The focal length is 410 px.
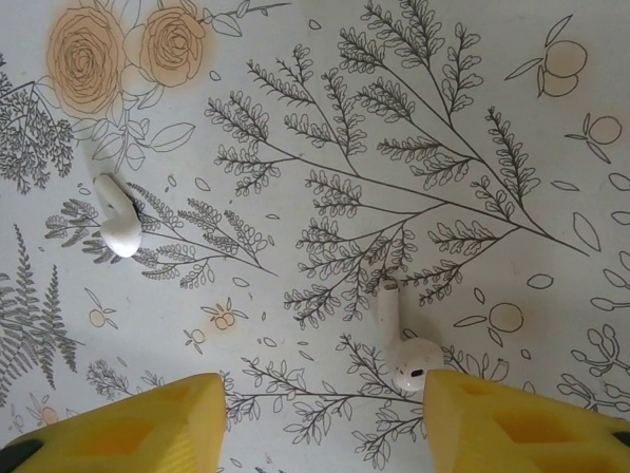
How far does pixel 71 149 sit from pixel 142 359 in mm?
91

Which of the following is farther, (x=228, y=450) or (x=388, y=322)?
(x=228, y=450)

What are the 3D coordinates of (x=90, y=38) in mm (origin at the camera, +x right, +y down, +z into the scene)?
(-85, -74, 154)

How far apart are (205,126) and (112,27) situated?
5.3 centimetres

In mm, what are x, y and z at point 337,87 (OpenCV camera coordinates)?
(7, -45, 123)

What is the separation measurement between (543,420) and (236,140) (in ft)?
0.38

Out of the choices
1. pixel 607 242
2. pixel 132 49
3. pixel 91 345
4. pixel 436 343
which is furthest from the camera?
pixel 91 345

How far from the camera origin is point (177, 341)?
0.16 metres

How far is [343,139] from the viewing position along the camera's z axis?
12.5 centimetres

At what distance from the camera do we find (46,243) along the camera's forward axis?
0.18 meters

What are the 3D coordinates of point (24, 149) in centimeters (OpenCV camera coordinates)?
(-12.5, -3.7, 17.6)

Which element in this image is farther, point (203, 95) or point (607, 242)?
point (203, 95)

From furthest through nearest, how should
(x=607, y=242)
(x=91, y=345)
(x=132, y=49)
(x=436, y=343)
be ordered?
(x=91, y=345)
(x=132, y=49)
(x=436, y=343)
(x=607, y=242)

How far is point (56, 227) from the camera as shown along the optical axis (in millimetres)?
177

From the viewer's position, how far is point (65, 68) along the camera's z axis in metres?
0.16

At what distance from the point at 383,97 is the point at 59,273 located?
15.7cm

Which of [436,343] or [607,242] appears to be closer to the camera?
[607,242]

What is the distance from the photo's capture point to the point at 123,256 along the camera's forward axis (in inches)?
6.18

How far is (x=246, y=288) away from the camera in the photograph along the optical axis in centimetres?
14.7

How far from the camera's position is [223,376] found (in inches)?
6.18

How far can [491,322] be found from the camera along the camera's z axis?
0.388ft

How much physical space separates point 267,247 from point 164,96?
0.07m

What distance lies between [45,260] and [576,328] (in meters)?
0.20
